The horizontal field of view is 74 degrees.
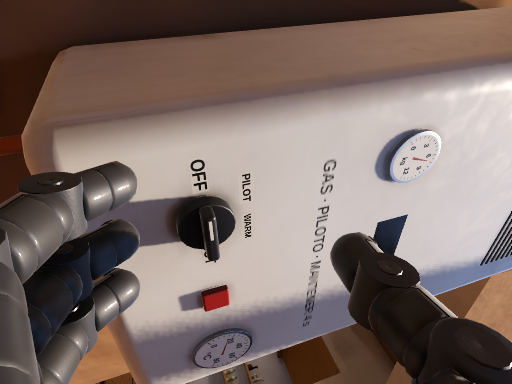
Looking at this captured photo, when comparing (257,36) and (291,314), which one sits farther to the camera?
(291,314)

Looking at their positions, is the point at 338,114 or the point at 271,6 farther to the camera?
the point at 271,6

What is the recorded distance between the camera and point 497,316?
126.5 cm

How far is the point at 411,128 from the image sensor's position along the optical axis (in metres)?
0.267

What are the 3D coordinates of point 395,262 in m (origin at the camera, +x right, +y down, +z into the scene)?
(0.048, 0.024, 0.116)

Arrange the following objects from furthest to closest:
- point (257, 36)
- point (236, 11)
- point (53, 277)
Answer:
point (236, 11) → point (257, 36) → point (53, 277)

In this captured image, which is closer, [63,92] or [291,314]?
[63,92]

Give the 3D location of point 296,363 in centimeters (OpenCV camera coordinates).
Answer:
(49.4, 209.2, 414.1)

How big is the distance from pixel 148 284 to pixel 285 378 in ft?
15.835

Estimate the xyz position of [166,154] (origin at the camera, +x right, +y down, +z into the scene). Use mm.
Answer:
(-55, -23, 210)

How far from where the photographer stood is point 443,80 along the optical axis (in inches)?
10.15

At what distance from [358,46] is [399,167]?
0.372 ft

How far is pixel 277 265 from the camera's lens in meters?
0.312

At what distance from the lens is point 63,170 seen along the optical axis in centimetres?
19.5

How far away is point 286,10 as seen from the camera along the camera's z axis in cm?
37.9

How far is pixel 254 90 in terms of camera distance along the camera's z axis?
0.225 meters

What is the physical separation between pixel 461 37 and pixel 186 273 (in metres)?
0.332

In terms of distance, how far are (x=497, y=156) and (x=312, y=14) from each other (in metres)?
0.247

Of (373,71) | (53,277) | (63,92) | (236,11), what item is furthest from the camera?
(236,11)

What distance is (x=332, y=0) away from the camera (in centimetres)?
38.9

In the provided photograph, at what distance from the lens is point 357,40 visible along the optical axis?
1.038 ft

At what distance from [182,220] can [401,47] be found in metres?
0.238

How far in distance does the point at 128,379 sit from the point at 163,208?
450.8cm
